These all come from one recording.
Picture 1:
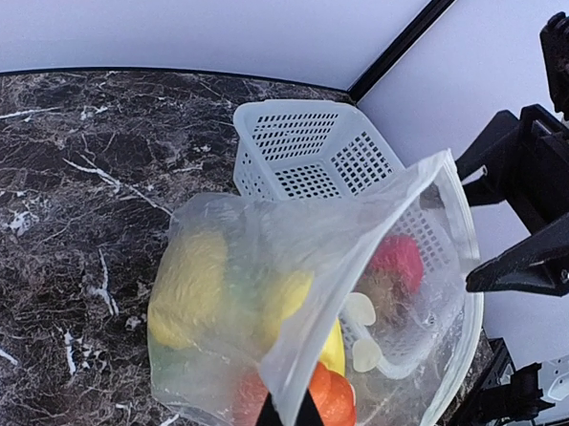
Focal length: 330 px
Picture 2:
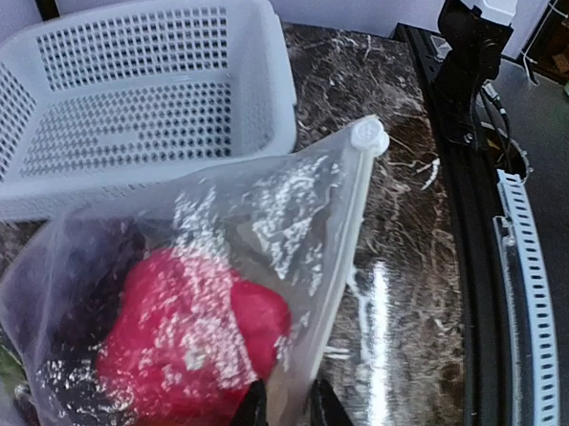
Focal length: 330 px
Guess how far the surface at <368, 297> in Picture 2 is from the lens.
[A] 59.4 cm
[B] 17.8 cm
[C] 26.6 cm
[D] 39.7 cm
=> C
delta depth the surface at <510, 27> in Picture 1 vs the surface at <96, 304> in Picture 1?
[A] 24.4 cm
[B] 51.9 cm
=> A
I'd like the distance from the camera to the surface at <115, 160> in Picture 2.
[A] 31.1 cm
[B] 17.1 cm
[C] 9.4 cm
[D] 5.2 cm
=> A
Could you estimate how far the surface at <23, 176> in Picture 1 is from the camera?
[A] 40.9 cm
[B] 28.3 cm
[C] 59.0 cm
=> B
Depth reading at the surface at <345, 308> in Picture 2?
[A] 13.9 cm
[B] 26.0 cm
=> B
